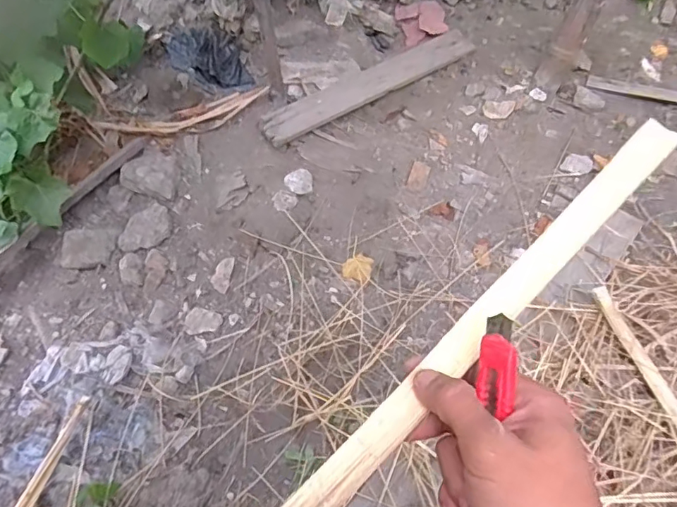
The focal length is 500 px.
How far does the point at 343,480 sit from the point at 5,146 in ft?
3.025

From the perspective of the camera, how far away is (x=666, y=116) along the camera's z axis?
1148mm

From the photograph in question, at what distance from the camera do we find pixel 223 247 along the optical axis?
1048mm

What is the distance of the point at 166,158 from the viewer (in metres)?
1.129

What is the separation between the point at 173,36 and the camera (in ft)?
4.242

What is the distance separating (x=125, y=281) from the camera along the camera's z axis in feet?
3.348

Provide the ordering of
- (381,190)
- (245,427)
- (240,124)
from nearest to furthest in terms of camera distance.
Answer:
(245,427) → (381,190) → (240,124)

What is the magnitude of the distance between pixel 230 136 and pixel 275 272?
0.377m

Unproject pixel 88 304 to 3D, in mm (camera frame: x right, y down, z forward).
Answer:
(-500, 102, 1010)

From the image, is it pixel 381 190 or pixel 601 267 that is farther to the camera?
pixel 381 190

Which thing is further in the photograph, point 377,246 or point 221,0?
point 221,0

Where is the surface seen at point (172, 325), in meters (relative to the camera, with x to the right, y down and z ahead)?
(-0.315, 0.137, 0.958)

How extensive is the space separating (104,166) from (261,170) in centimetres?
34.3

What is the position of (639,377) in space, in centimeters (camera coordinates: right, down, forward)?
(47.8, 19.6, 80.0)

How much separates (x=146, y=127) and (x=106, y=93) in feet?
0.487

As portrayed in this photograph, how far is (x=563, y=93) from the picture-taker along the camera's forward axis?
1.204 meters

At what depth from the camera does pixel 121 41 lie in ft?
3.342

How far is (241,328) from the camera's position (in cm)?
96.2

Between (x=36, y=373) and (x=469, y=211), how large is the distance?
0.893 m

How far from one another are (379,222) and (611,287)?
450 mm

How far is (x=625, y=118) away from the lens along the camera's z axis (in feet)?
3.790

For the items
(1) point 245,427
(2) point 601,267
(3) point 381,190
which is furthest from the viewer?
(3) point 381,190

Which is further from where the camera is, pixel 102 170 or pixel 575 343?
pixel 102 170
